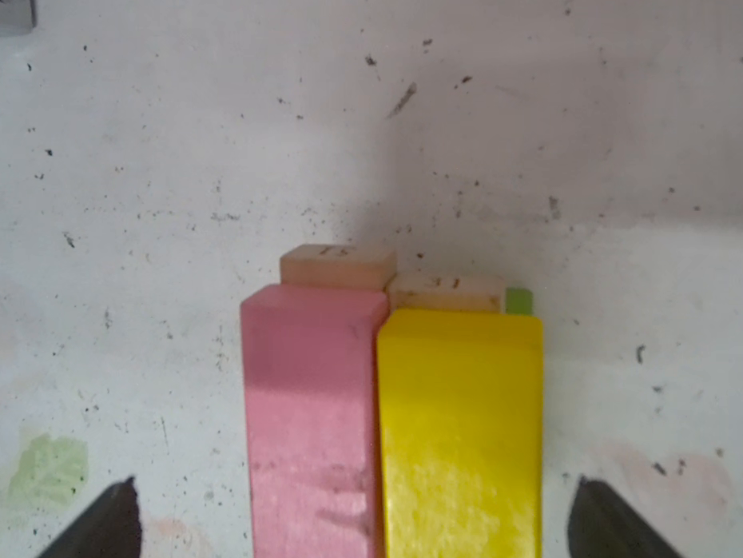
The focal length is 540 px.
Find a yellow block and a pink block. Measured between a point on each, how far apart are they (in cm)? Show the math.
Yellow block: pixel (458, 363), depth ≈ 9.7 cm
Pink block: pixel (309, 329), depth ≈ 10.5 cm
Gap in the image plane ≈ 2.8 cm
Depth gap = 10.5 − 9.7 = 0.8 cm
Straight-line distance = √(gap in the image plane² + depth gap²) = √(2.8² + 0.8²) = 2.9 cm
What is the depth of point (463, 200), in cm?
15.1
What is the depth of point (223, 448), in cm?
19.1
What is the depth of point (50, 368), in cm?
21.2
